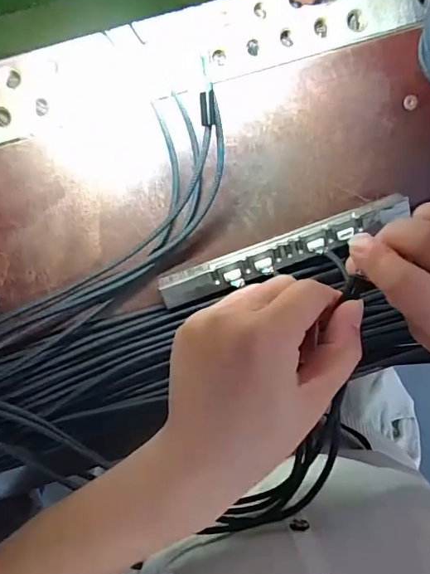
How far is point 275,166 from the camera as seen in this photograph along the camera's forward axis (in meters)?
0.323

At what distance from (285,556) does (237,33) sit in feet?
1.072

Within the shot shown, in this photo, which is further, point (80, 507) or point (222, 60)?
point (222, 60)

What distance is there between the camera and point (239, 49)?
314 millimetres

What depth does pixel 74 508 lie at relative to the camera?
0.262 meters

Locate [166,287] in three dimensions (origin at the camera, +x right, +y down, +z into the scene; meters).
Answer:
(-0.032, 0.000, 0.309)

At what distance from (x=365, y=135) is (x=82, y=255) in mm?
214

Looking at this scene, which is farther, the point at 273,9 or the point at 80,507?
the point at 273,9

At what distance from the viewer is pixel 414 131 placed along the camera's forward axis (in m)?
0.329

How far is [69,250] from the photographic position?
1.035ft

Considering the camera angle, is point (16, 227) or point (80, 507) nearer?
point (80, 507)

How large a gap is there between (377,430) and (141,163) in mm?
376

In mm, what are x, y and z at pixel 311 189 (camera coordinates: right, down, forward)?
(68, -69, 328)

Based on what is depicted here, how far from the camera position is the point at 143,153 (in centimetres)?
31.3

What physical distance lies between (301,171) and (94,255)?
0.509ft

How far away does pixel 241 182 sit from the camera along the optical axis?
12.67 inches

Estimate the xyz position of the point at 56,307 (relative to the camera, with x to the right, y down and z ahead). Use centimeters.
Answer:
(-10.8, 1.4, 31.8)

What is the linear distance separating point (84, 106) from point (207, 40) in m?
0.093

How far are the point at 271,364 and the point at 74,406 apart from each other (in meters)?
0.169

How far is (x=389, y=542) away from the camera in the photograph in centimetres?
24.6

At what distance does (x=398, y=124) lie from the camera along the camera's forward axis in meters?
0.327
